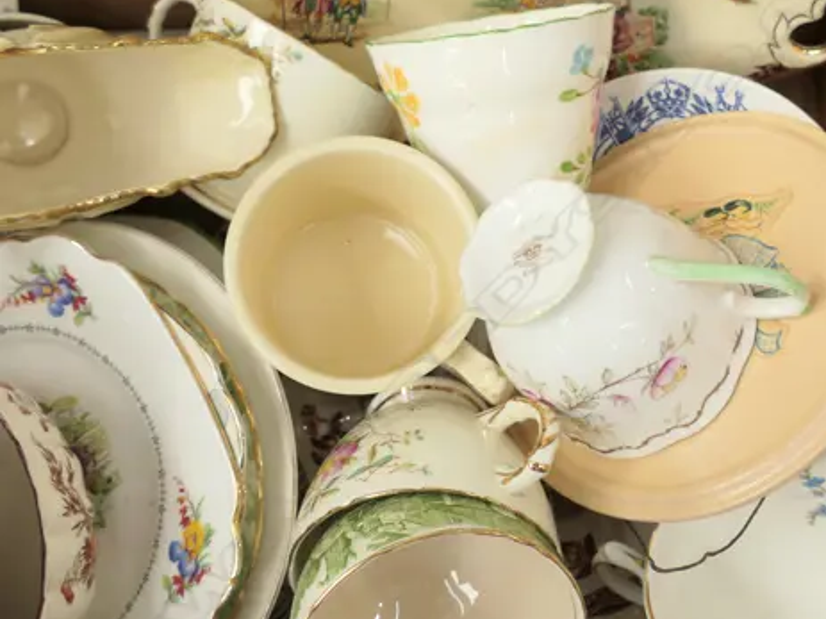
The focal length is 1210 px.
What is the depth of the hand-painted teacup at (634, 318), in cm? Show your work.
Endpoints: (463, 250), (737, 384)
Actual size ≈ 9.7 cm
Size in the image = √((737 − 463)² + (384 − 250)²) = 305 px
Distance from the camera = focal length × actual size ÷ size in the image = 1210 × 9.7 ÷ 305 = 38.5 cm
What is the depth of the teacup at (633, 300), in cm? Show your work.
Endpoints: (464, 252), (737, 382)
Actual size ≈ 9.6 cm
Size in the image = √((737 − 464)² + (382 − 252)²) = 302 px
Distance from the camera = focal length × actual size ÷ size in the image = 1210 × 9.6 ÷ 302 = 38.5 cm
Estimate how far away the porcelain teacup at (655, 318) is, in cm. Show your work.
Endpoints: (464, 249), (737, 384)
Actual size ≈ 9.6 cm
Size in the image = √((737 − 464)² + (384 − 249)²) = 305 px
Distance from the camera = focal length × actual size ÷ size in the image = 1210 × 9.6 ÷ 305 = 38.1 cm
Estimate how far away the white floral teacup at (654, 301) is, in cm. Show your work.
Endpoints: (463, 252), (737, 384)
Actual size ≈ 9.6 cm
Size in the image = √((737 − 463)² + (384 − 252)²) = 304 px
Distance from the camera = focal length × actual size ÷ size in the image = 1210 × 9.6 ÷ 304 = 38.2 cm
